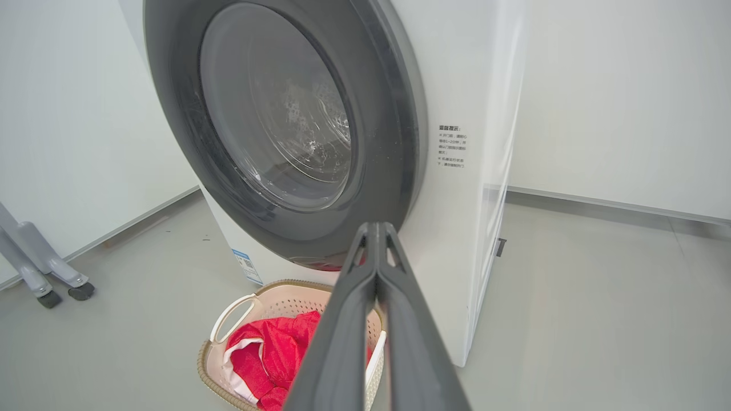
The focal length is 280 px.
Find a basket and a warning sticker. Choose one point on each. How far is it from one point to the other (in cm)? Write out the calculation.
Basket: at (290, 297), depth ≈ 65.1 cm
Warning sticker: at (453, 137), depth ≈ 33.0 cm
Offset in the image plane ≈ 38.7 cm
Depth offset = 65.1 − 33.0 = 32.1 cm
Straight-line distance = √(offset in the image plane² + depth offset²) = √(38.7² + 32.1²) = 50.3 cm
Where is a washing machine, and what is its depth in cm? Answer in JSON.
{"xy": [366, 83], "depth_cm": 30.4}
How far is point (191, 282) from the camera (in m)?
0.949
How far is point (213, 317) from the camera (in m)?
0.802
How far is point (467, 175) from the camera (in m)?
0.347
